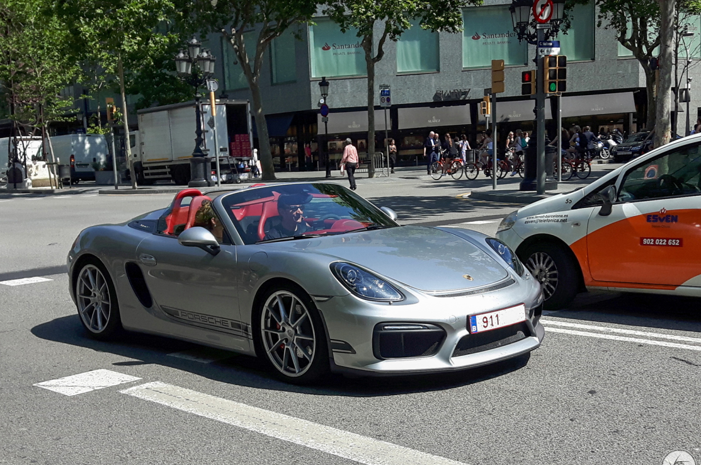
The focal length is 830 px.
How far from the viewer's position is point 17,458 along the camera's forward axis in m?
4.05

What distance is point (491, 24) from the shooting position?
44836 mm

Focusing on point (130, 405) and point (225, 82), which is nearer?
point (130, 405)

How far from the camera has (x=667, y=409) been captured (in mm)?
4354

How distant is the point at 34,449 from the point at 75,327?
330 cm

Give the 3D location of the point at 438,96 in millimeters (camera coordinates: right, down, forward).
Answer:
(4762, -7384, 45008)

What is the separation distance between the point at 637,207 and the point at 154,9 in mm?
27345

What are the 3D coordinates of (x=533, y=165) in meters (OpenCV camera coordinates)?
(4.62, -1.70, 20.93)

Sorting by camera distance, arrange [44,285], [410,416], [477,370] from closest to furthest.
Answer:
[410,416]
[477,370]
[44,285]

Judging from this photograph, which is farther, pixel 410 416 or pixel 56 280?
pixel 56 280

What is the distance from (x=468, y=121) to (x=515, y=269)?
4133 cm

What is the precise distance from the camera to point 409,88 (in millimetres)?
44816

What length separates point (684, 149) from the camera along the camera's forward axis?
6305mm

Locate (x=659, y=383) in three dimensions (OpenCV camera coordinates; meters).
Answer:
(1.80, 0.88, 4.84)

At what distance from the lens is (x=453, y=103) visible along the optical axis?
150 ft

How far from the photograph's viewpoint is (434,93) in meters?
45.0

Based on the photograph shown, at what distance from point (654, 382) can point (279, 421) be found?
86.9 inches

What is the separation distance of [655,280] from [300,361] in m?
2.93

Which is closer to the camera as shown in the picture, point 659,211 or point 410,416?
point 410,416

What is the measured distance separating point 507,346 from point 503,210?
40.8ft

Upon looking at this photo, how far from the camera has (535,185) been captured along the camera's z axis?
20845 mm

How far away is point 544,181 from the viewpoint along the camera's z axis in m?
19.1

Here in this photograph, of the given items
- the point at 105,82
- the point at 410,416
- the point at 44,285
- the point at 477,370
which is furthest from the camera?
the point at 105,82
